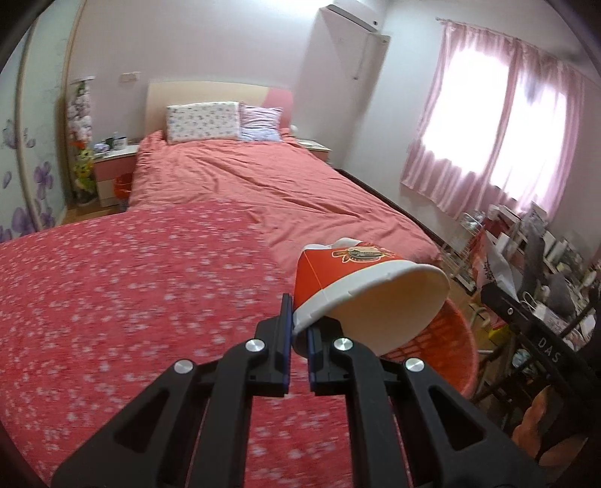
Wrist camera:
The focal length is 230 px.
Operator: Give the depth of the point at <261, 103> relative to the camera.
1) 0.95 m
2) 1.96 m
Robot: 2
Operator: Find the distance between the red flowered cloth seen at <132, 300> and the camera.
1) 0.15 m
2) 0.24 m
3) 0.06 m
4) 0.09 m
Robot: 2
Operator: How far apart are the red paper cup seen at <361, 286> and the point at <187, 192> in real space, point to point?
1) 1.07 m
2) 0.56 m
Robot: 1
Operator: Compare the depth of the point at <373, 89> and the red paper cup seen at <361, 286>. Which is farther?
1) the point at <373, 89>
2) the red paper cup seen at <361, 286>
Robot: 1
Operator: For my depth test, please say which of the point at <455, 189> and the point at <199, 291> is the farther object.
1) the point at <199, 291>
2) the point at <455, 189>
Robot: 2
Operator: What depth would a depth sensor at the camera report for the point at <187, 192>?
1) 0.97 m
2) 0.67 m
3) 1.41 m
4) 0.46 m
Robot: 1
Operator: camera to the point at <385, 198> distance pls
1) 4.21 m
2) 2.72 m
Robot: 2
